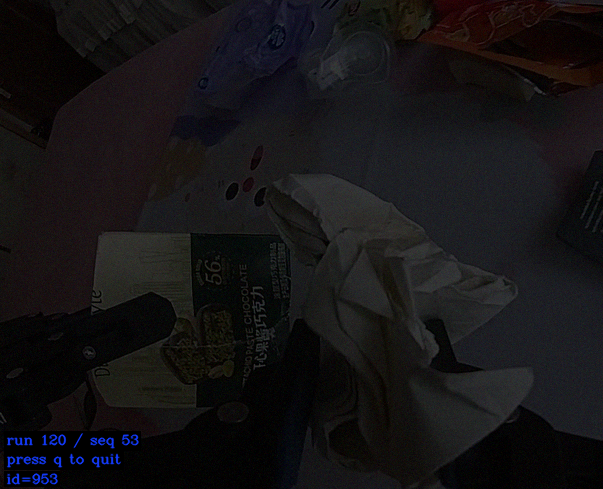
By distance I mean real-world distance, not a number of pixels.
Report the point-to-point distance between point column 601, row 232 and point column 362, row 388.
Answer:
17.9 centimetres
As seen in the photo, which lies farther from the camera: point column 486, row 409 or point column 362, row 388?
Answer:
point column 362, row 388
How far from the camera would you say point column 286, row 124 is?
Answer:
40.7 centimetres
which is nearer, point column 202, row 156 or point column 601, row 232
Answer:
point column 601, row 232
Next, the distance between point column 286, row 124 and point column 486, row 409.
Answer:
37.1 centimetres
